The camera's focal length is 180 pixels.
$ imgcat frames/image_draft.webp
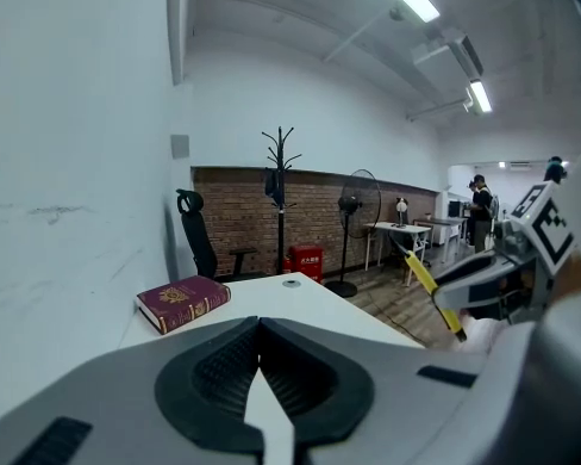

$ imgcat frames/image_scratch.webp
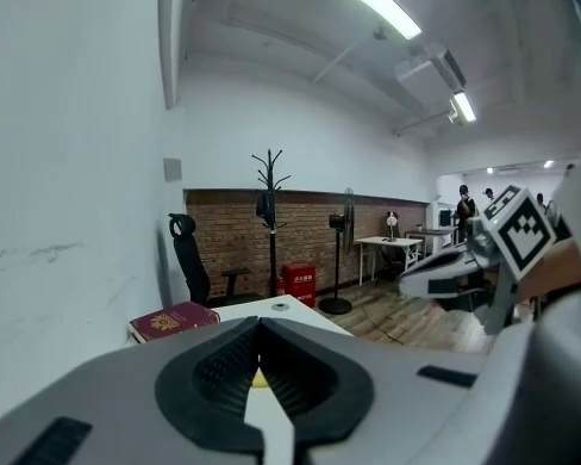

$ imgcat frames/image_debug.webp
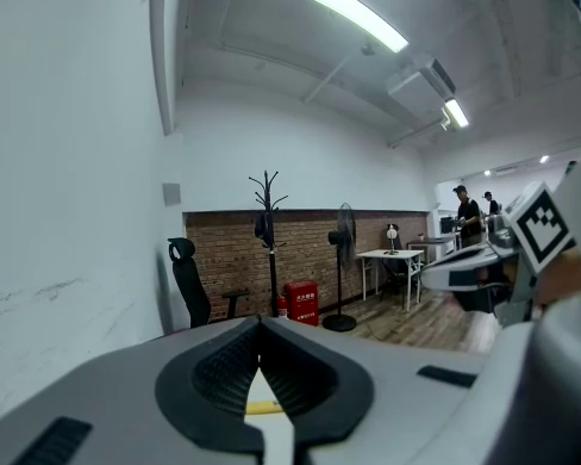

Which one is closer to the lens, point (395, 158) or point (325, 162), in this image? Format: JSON {"value": "point (325, 162)"}
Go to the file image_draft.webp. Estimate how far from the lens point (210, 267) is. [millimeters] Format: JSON {"value_mm": 1192}
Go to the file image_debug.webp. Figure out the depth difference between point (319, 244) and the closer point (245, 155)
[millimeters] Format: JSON {"value_mm": 650}
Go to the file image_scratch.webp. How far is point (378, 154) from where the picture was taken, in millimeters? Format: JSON {"value_mm": 3126}
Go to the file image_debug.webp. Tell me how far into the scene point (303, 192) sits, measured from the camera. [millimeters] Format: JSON {"value_mm": 2335}
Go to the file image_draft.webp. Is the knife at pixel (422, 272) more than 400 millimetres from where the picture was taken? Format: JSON {"value": false}
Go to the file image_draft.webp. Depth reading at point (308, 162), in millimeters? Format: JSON {"value_mm": 2122}
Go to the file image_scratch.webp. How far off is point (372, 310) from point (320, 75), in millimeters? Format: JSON {"value_mm": 3279}
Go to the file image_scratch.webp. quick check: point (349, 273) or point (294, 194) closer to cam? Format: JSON {"value": "point (294, 194)"}
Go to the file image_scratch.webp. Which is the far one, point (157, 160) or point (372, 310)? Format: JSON {"value": "point (372, 310)"}
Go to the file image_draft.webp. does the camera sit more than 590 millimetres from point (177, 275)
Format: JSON {"value": true}
